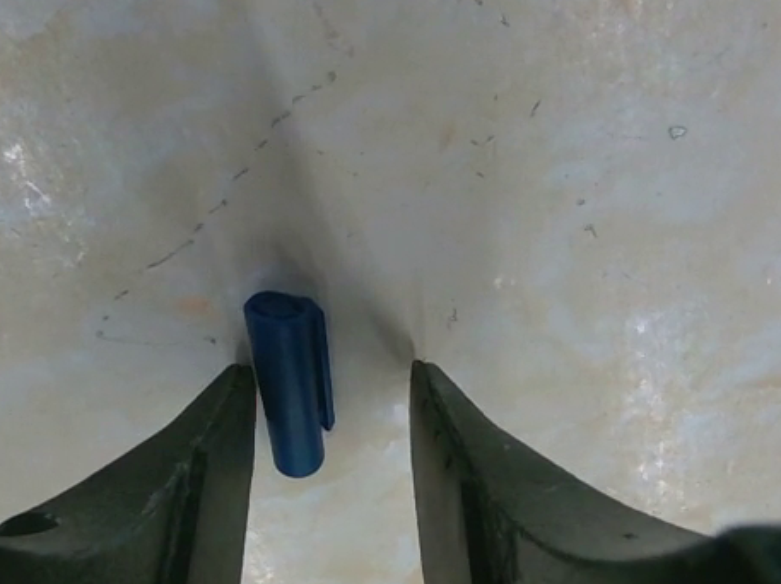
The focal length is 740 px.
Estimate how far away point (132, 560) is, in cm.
6.6
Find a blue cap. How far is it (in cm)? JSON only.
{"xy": [287, 388], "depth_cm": 14.4}
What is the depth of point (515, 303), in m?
0.147
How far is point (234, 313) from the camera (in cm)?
14.5
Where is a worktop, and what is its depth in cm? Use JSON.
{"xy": [706, 134], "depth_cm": 13.1}
